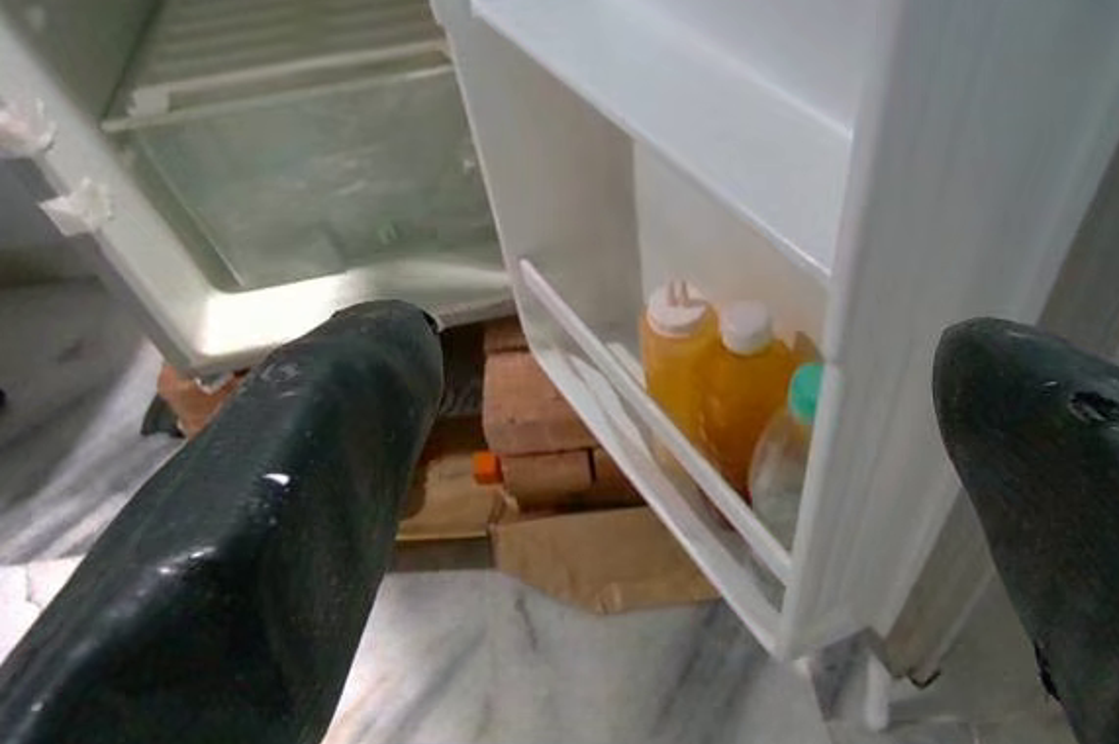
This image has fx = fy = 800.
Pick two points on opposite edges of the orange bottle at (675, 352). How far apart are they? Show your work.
Physical size ~ 8.6 cm
Edge pixels: (663, 408), (690, 286)
Size in the image = sqrt((690 - 663)**2 + (408 - 286)**2) = 125 px
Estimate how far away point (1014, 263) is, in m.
0.27
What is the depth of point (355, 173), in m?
0.77
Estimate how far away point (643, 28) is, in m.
0.42
